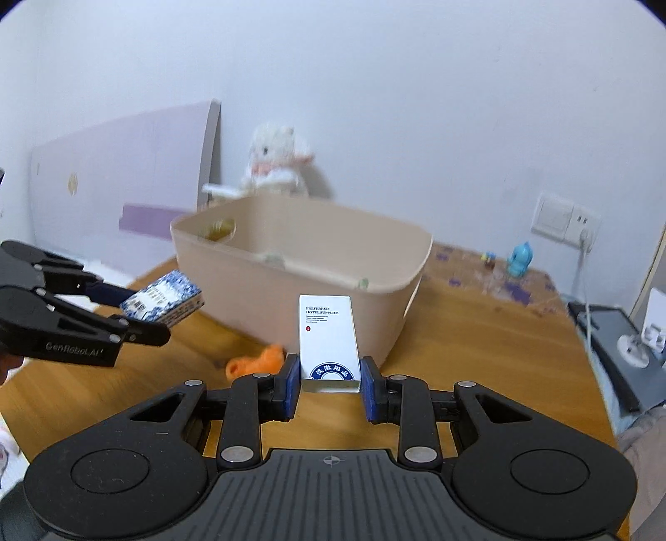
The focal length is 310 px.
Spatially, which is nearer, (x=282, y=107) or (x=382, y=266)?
(x=382, y=266)

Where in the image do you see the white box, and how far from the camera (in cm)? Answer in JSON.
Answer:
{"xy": [329, 343], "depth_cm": 14.9}

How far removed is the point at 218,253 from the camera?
0.298 metres

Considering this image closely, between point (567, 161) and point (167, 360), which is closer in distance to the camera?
point (167, 360)

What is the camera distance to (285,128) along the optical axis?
0.591m

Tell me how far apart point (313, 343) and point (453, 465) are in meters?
0.102

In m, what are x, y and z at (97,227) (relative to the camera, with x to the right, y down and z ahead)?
(-0.887, -0.253, 0.927)

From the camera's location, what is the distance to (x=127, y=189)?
31.69 inches

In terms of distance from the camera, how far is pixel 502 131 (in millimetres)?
507

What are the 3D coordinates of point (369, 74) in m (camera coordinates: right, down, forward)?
(0.085, -0.468, 0.541)

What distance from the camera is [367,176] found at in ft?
2.176

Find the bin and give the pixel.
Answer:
(300, 287)

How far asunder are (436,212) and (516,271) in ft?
0.724

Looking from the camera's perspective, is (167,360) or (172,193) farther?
(172,193)

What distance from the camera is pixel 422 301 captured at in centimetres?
46.5

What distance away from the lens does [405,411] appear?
7.6 cm

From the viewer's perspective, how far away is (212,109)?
25.93 inches

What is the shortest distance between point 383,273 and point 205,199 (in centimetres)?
56.0
